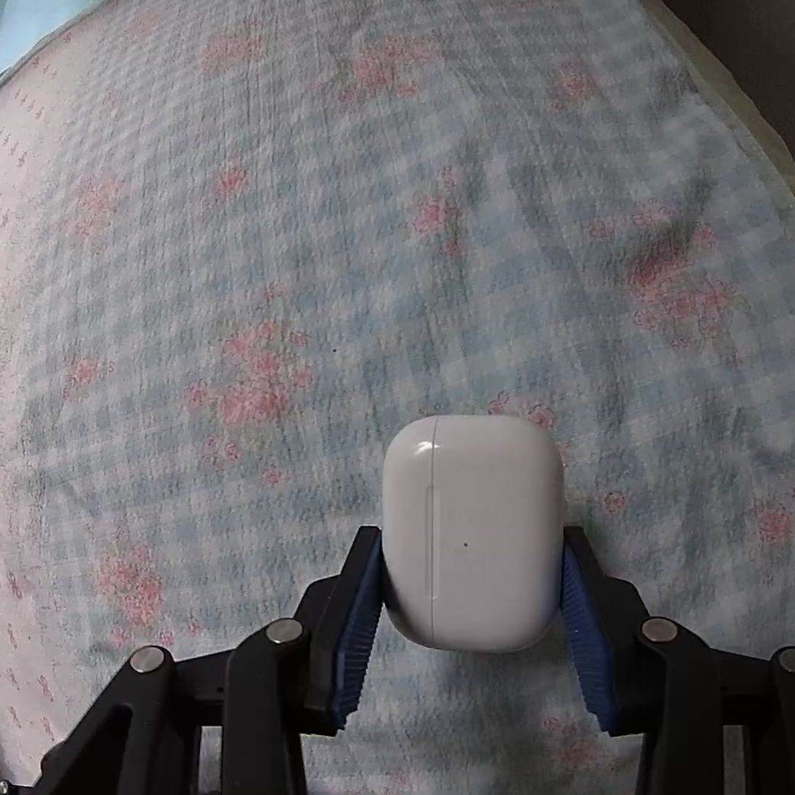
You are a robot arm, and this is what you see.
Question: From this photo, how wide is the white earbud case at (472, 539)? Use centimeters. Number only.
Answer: 4.2

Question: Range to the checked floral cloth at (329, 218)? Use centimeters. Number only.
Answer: 16.7

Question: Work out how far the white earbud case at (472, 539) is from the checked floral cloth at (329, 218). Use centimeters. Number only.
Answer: 13.5

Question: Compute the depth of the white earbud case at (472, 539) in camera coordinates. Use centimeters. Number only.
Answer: 10.4

